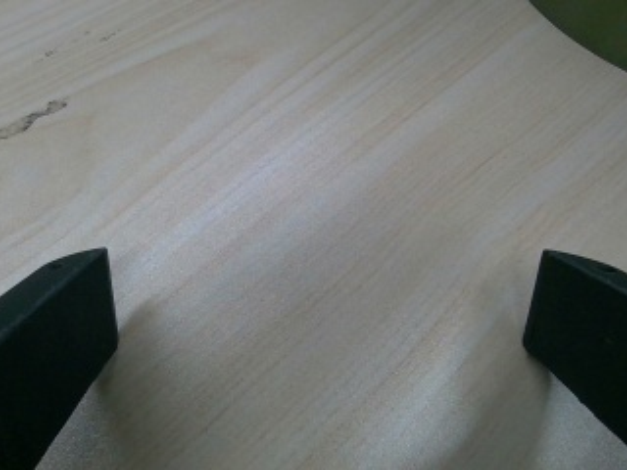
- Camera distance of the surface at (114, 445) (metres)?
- 0.089 metres
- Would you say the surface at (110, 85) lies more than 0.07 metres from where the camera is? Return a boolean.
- true
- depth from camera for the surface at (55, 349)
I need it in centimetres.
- 6.4 centimetres
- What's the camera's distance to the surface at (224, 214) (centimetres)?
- 11.6 centimetres
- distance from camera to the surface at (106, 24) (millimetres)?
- 147 millimetres
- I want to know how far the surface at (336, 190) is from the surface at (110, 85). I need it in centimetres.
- 8.2 centimetres
